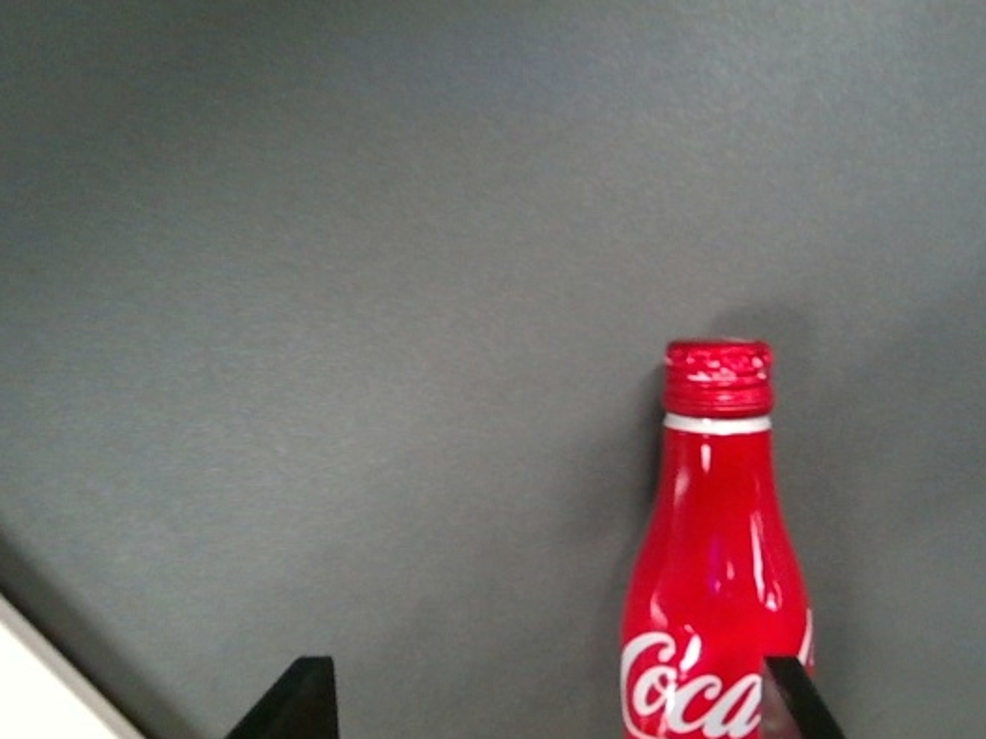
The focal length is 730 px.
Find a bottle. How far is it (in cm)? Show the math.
Location: (717, 593)
Endpoints: (627, 604), (808, 604)
Apparent span = 808 - 627 = 181 px
Physical span: about 4.7 cm
Depth = focal length * physical span / apparent span = 730 * 4.7 / 181 = 19.0 cm
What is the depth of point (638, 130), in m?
0.205
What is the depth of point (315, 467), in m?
0.224
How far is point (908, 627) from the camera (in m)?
0.224
